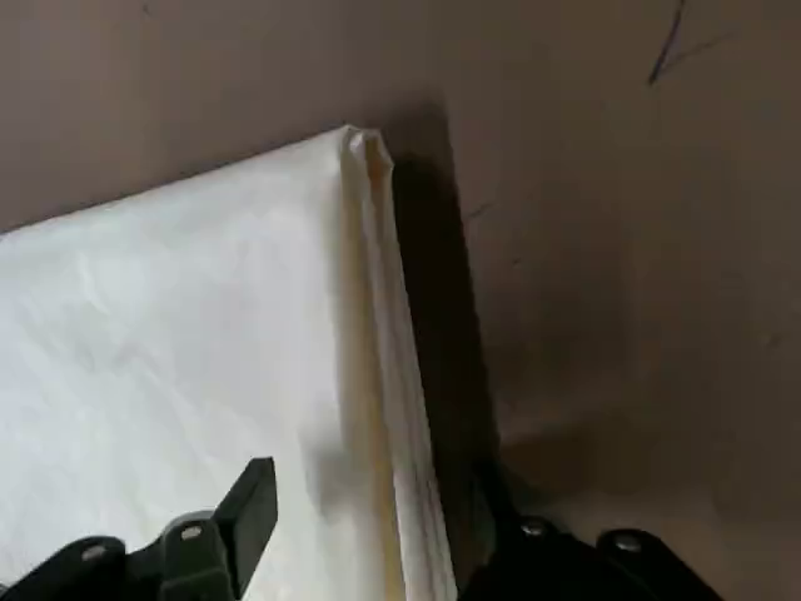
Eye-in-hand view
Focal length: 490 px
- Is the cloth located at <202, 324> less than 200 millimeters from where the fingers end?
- Yes
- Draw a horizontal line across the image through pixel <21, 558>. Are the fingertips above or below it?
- Above
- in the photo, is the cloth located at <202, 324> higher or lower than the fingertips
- Higher
